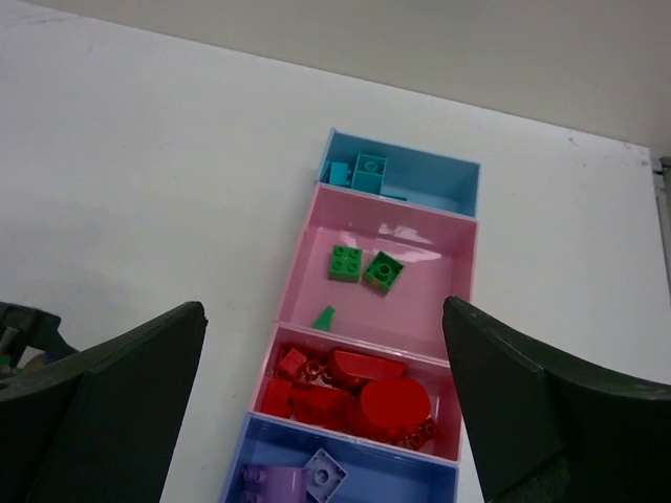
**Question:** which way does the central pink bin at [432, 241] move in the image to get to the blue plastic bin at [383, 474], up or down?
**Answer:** down

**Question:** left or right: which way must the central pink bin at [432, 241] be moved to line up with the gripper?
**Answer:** left

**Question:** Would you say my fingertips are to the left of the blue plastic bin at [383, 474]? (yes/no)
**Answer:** yes

